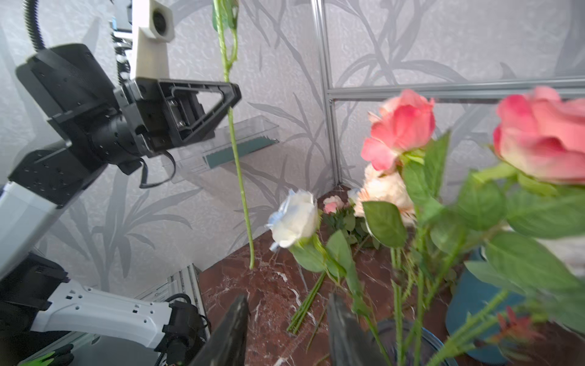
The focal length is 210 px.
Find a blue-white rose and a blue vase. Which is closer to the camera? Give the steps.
Blue-white rose: pixel (293, 221), depth ≈ 22.9 cm
Blue vase: pixel (474, 292), depth ≈ 33.9 cm
Comparison: 22.9 < 33.9
Answer: blue-white rose
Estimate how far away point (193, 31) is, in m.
0.58
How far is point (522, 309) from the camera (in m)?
0.18
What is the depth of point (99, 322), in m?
0.36
